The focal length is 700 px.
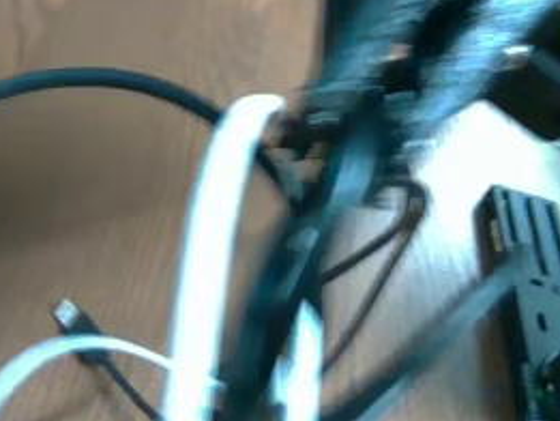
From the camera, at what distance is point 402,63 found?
0.344ft

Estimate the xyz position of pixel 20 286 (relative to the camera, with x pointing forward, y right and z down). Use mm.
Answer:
(395, -149, 43)

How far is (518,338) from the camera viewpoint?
1.538 feet

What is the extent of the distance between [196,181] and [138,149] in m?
0.049

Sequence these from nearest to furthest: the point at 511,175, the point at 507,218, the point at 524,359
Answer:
the point at 524,359 → the point at 507,218 → the point at 511,175

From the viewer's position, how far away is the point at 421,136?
102 millimetres

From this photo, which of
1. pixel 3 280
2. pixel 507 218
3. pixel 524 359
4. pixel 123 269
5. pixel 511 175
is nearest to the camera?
pixel 3 280

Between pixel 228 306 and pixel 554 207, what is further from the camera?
pixel 554 207

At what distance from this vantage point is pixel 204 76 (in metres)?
0.593

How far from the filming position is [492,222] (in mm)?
555

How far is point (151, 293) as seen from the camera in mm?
422

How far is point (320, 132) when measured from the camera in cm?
10.2

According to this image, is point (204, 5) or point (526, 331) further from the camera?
point (204, 5)

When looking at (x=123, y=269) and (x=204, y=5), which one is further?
(x=204, y=5)

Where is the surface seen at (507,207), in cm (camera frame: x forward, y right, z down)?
(56.2, 18.1, -0.3)

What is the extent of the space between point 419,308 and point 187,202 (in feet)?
0.577

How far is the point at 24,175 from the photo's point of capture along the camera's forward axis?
1.487 ft

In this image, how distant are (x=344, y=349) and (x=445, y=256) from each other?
134mm

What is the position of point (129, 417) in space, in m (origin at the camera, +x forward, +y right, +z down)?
(0.364, -0.079, 0.108)

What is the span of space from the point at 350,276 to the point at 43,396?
221 millimetres

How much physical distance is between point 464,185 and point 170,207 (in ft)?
0.872

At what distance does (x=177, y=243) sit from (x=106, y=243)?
0.151 ft

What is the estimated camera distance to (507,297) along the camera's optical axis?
50.0 cm
